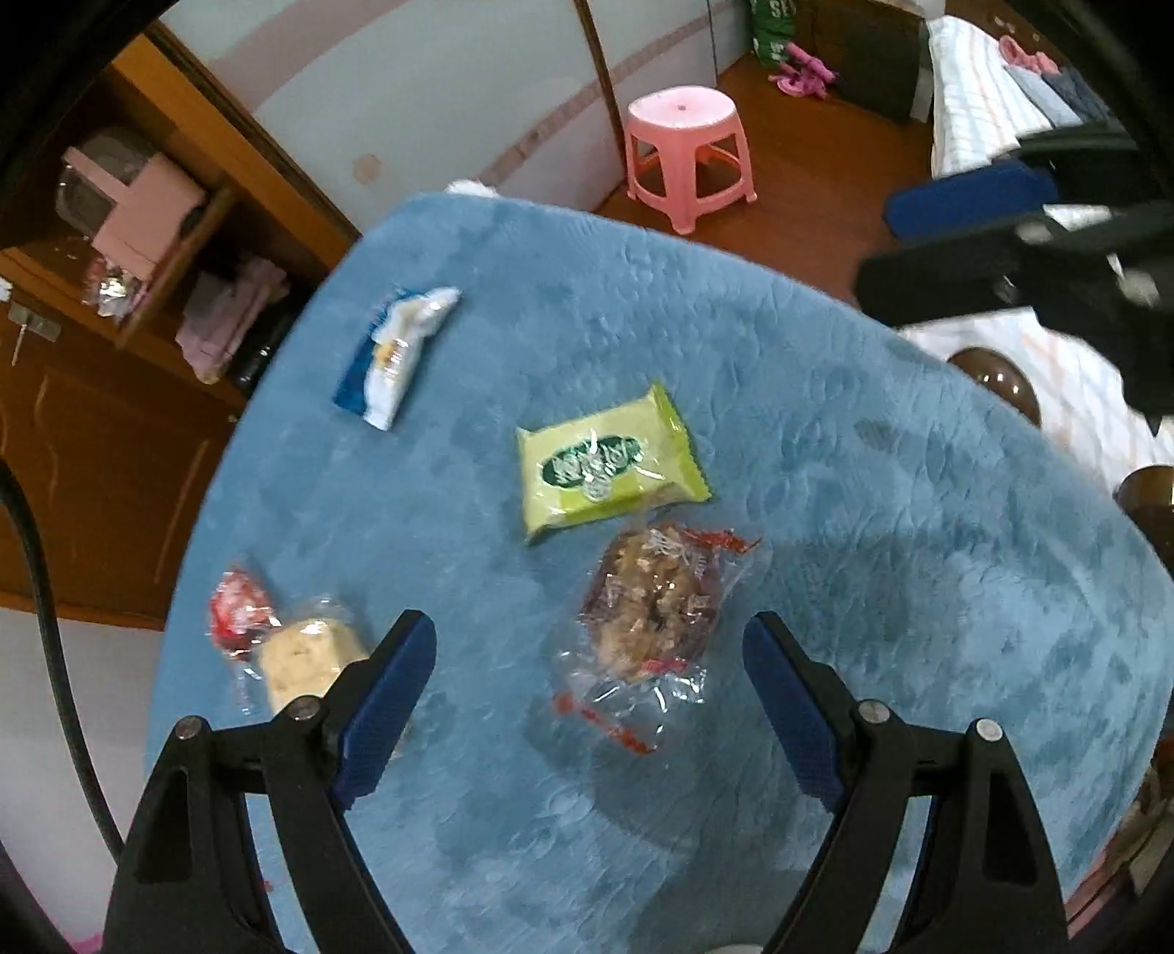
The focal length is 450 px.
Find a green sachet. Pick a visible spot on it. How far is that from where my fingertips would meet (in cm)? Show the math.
Where the fingertips would meet: at (582, 615), depth ≈ 13.1 cm
Green sachet: at (625, 459), depth ≈ 16.2 cm
Ahead = object depth − fingertip depth = 16.2 − 13.1 = 3.1 cm
Right of the fingertips ≈ 1.5 cm
Down from the fingertips ≈ -4.9 cm
Straight-line distance = √(ahead² + right² + down²) = √(3.1² + 1.5² + (-4.9)²) = 6.0 cm
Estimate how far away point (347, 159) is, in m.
0.461
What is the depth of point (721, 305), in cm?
18.3
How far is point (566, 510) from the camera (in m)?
0.164
